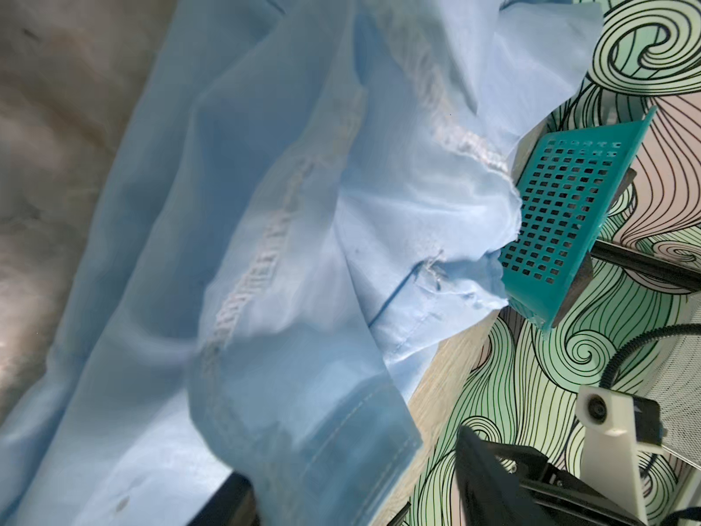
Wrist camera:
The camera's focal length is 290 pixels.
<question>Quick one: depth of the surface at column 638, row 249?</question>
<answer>59.6cm.</answer>
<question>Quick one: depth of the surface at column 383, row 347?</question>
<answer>14.6cm.</answer>
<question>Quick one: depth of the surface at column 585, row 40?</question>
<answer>18.2cm.</answer>
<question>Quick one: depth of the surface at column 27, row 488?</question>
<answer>8.8cm.</answer>
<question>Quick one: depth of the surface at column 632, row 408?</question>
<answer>20.9cm.</answer>
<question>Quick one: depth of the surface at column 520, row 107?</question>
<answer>19.1cm.</answer>
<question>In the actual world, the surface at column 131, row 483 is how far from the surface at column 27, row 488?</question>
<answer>2.4cm.</answer>
